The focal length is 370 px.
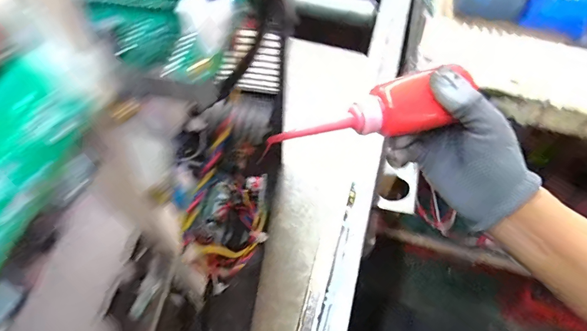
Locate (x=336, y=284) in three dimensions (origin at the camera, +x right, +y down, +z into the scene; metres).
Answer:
(0.039, 0.106, 0.331)

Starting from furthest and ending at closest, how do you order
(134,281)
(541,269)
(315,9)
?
(315,9) > (541,269) > (134,281)

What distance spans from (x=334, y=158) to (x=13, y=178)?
0.341 m

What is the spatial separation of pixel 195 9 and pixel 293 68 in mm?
408

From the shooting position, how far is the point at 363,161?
0.404 meters

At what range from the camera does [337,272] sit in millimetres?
335

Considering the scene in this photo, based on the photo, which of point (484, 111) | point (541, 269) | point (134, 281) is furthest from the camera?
point (541, 269)

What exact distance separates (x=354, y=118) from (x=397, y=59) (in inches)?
11.22

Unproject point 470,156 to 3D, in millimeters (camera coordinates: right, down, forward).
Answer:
(137, -7, 286)

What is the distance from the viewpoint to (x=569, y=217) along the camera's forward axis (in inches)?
11.42

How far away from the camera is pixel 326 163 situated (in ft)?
1.327

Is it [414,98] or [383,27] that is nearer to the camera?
[414,98]

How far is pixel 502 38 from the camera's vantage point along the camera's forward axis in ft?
1.640

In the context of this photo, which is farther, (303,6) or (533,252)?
(303,6)

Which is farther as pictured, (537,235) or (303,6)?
(303,6)

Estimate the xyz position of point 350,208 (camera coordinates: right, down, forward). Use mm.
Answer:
(58, 44, 378)

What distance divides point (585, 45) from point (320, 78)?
36.6 cm

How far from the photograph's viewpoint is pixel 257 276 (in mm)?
311

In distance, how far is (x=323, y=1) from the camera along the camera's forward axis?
0.633m

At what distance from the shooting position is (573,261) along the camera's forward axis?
0.287 meters

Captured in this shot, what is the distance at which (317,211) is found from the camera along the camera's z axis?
14.53 inches

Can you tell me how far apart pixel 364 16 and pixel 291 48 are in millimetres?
172

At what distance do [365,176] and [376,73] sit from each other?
17.6cm
